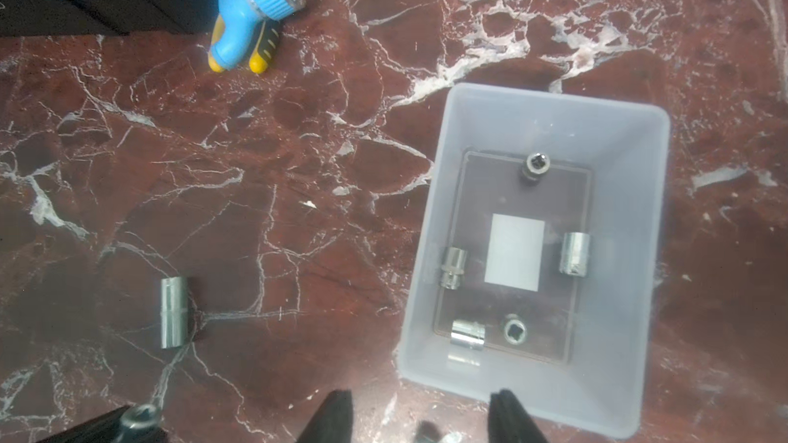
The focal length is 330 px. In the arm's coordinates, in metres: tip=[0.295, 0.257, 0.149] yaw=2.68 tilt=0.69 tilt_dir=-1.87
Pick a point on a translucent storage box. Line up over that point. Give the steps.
Translucent storage box: pixel (561, 201)
Going straight down, the gripper lands at: (444, 348)
Gap right in the image ≈ 0.081 m
Gap up in the image ≈ 0.091 m
Image right, in the arm's axes = (cos(yaw), sin(yaw)) = (cos(2.68), sin(2.68)) = (-0.895, 0.445)
Image up, in the arm's axes = (-sin(yaw), cos(yaw)) = (-0.445, -0.895)
Move = gap right × image right + gap up × image up = 0.081 × (-0.895, 0.445) + 0.091 × (-0.445, -0.895) = (-0.113, -0.045) m
Target = tip + move = (0.295, 0.257) + (-0.113, -0.045) = (0.182, 0.212) m
Distance to move = √((-0.113)² + (-0.045)²) = 0.122 m
Lined up already (within 0.02 m)? 0.122 ≥ 0.02, so no
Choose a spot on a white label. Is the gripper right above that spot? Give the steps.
White label: pixel (515, 242)
Going straight down, the gripper lands at: (444, 348)
Gap right in the image ≈ 0.049 m
Gap up in the image ≈ 0.065 m
Image right, in the arm's axes = (cos(yaw), sin(yaw)) = (cos(2.68), sin(2.68)) = (-0.895, 0.445)
Image up, in the arm's axes = (-sin(yaw), cos(yaw)) = (-0.445, -0.895)
Move = gap right × image right + gap up × image up = 0.049 × (-0.895, 0.445) + 0.065 × (-0.445, -0.895) = (-0.073, -0.036) m
Target = tip + move = (0.295, 0.257) + (-0.073, -0.036) = (0.222, 0.221) m
Distance to move = √((-0.073)² + (-0.036)²) = 0.081 m
Lined up (within 0.02 m)? 0.081 ≥ 0.02, so no
